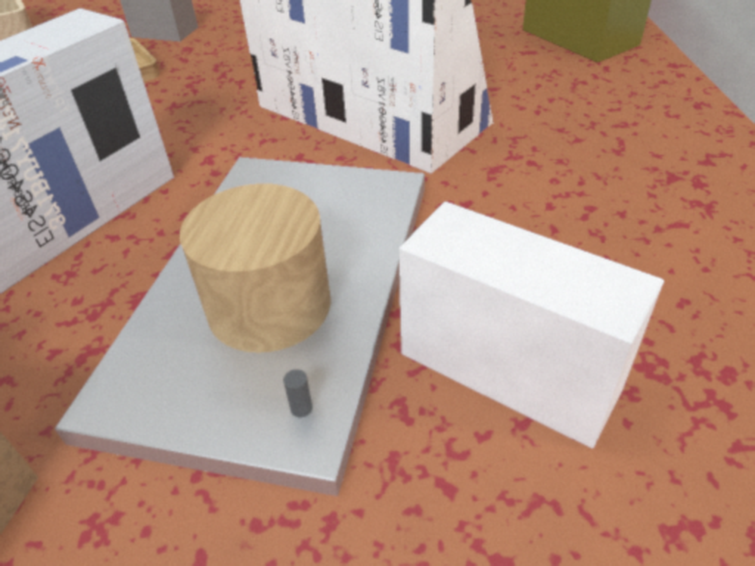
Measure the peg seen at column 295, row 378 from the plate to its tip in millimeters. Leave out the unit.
18
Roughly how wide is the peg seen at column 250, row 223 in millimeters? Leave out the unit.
53
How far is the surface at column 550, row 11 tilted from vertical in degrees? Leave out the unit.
0
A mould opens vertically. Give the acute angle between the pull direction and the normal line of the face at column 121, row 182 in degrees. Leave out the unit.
90
